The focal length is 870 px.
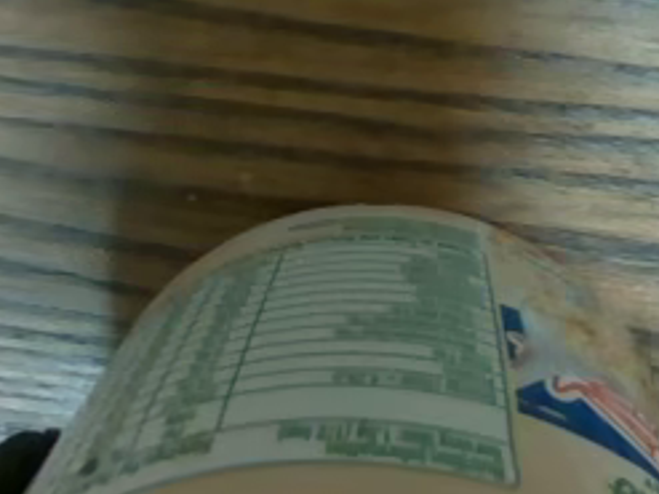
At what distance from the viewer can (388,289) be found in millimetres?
81

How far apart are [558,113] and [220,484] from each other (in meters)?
0.06

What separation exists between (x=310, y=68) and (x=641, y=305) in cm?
4.9

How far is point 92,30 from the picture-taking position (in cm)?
9.6

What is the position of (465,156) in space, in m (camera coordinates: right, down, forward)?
(0.016, -0.010, 0.098)

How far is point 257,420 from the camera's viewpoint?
6.7 cm

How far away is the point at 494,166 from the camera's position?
98 mm

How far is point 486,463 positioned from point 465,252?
0.105ft

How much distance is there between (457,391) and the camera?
6.9 cm

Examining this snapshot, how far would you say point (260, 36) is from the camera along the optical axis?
3.73 inches

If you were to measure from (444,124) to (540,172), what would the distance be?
1.3 cm

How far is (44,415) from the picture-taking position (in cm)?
11.8

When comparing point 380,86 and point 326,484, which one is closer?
point 326,484

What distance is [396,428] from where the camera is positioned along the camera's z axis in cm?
6.4

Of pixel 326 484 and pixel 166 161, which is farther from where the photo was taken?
pixel 166 161

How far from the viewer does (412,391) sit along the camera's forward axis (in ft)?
0.22

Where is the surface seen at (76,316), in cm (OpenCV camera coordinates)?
(-3.1, 0.8, 11.1)

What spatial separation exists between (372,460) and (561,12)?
0.05 m

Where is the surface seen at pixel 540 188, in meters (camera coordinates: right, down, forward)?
(0.025, -0.007, 0.099)

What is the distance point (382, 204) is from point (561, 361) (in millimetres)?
32

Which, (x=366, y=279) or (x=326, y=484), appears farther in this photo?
(x=366, y=279)
